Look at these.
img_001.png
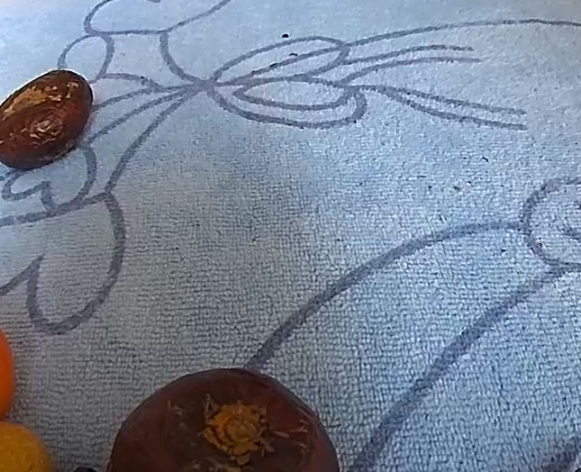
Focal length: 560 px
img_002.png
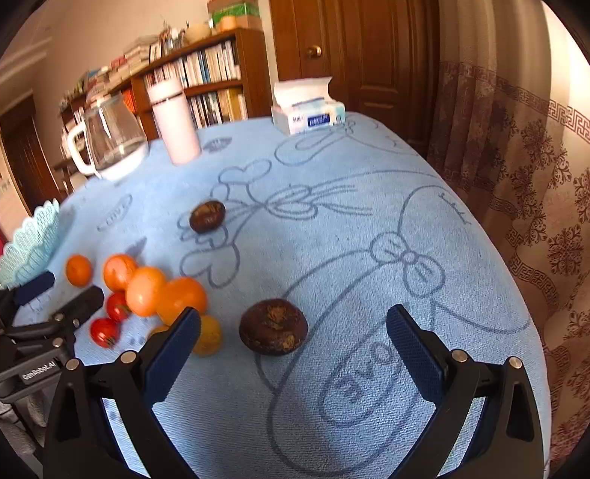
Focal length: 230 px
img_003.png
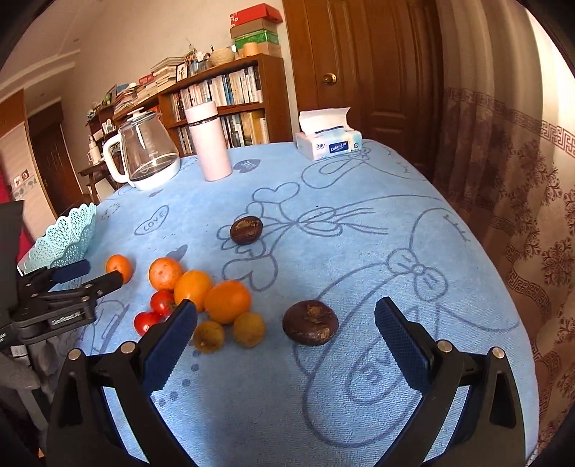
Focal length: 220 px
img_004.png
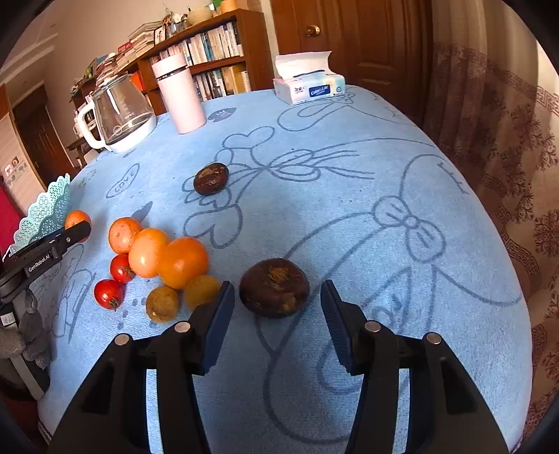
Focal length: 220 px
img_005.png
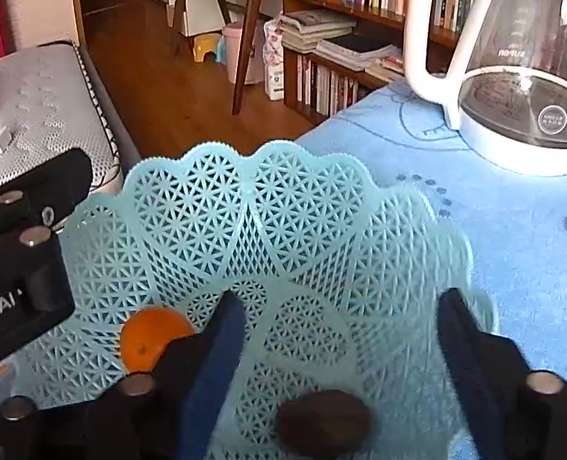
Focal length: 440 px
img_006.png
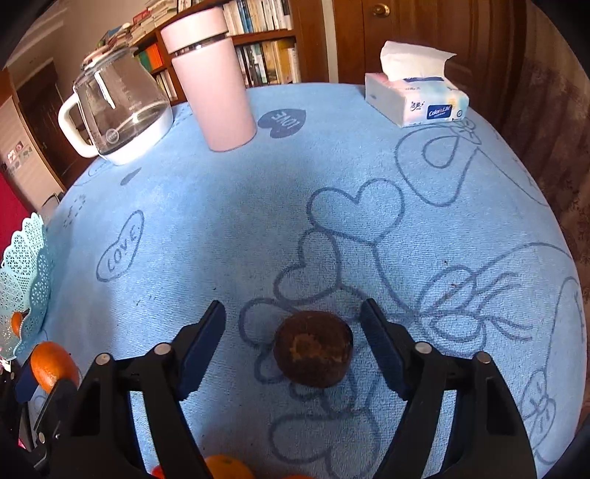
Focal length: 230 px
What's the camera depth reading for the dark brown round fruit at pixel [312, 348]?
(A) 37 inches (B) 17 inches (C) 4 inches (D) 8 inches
C
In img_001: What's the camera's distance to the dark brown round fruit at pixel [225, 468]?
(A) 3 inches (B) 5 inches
A
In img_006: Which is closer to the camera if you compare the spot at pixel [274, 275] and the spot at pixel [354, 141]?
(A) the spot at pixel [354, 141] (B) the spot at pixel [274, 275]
B
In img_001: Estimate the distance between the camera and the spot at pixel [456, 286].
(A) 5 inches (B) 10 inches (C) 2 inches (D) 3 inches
A
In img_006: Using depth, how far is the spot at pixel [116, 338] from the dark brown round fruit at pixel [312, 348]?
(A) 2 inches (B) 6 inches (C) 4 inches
B
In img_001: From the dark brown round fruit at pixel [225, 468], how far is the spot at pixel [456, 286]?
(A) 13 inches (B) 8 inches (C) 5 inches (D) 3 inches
D
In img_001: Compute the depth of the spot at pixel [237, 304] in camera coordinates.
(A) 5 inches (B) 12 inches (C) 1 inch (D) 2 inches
A
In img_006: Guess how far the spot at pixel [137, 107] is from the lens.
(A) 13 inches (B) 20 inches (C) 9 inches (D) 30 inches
C
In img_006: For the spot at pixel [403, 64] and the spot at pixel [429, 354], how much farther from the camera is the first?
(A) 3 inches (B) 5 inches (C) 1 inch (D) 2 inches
B
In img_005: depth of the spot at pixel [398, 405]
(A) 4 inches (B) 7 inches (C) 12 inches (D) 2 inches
B
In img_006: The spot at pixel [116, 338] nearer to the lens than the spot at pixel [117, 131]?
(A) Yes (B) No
A
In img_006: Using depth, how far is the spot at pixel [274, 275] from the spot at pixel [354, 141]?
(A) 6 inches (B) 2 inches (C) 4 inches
A
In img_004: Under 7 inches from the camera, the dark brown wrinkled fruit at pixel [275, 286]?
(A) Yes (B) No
A
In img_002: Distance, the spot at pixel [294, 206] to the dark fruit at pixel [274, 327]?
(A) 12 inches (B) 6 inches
B
